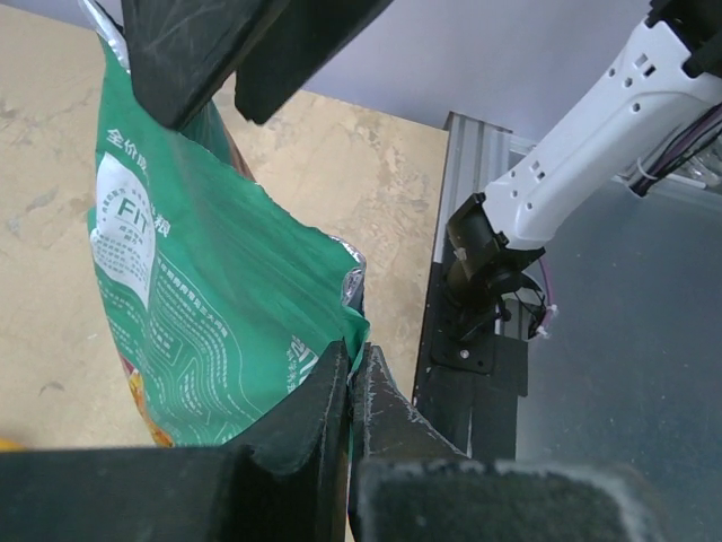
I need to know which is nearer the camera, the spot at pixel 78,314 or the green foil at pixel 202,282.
green foil at pixel 202,282
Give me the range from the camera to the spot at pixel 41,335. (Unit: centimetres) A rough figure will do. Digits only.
48
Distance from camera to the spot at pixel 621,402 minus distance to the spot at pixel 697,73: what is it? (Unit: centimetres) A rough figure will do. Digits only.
24
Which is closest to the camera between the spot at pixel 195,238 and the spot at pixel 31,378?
spot at pixel 195,238
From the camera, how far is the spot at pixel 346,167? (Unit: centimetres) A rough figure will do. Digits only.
65
